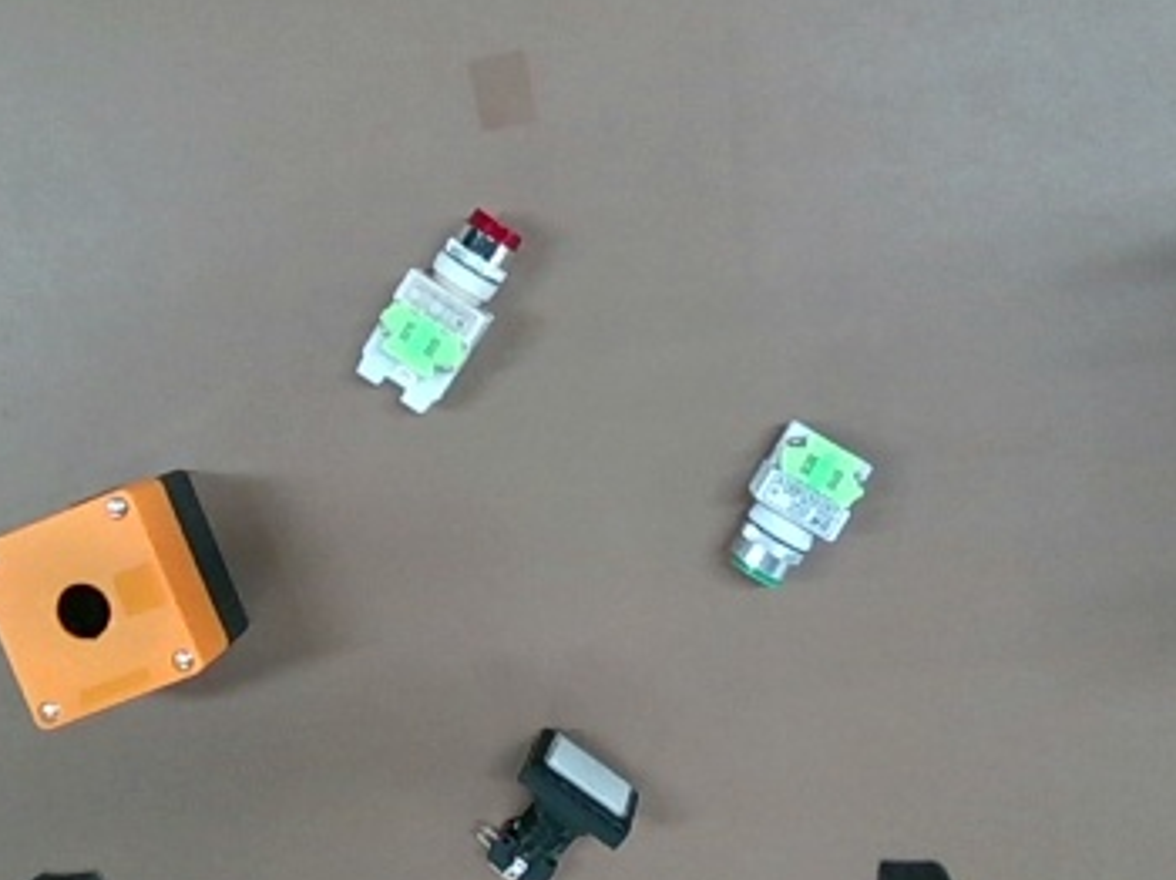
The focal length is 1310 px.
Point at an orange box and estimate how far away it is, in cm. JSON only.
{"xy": [112, 599], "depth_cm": 49.5}
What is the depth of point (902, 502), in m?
0.55
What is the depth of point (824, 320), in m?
0.54
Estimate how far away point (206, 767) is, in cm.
56.6
